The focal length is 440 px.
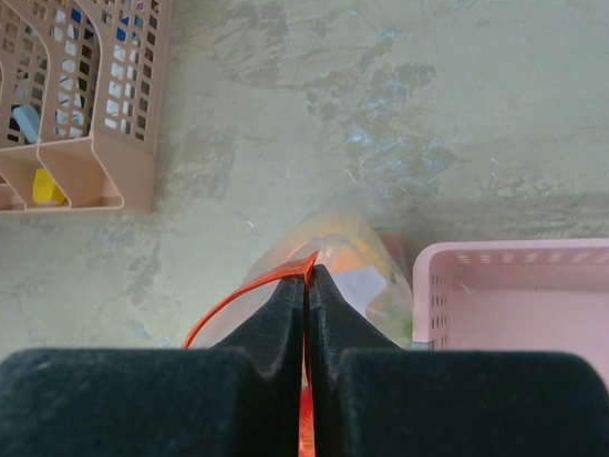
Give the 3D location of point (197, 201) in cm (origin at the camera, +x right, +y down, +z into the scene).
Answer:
(-11.6, -2.9, 47.6)

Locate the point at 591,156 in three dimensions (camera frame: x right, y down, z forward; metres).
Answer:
(0.221, -0.055, 0.328)

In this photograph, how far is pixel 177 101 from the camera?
51.0 centimetres

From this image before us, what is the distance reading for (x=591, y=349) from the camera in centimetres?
30.8

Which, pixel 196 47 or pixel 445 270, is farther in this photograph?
pixel 196 47

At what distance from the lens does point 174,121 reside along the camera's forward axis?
50.7 cm

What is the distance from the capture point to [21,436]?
31mm

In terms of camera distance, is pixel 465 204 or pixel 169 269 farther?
pixel 169 269

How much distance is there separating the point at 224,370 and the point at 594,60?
41.0cm

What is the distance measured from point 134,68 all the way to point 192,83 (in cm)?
6.3

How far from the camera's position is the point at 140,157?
48.4 cm

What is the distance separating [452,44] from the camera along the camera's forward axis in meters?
0.39

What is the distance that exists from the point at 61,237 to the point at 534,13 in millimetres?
576

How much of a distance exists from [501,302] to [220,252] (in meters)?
0.27

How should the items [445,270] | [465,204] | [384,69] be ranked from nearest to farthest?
[445,270]
[465,204]
[384,69]

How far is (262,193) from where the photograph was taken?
443 mm

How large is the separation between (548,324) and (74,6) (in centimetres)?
58.9

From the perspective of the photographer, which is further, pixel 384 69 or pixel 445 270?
pixel 384 69

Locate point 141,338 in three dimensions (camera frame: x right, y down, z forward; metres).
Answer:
(-0.180, 0.121, 0.481)

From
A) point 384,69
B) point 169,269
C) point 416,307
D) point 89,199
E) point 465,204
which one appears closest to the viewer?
point 416,307

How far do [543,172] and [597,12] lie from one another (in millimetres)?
136

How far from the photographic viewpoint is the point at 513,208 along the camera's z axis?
0.34 m

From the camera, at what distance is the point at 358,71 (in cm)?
42.0
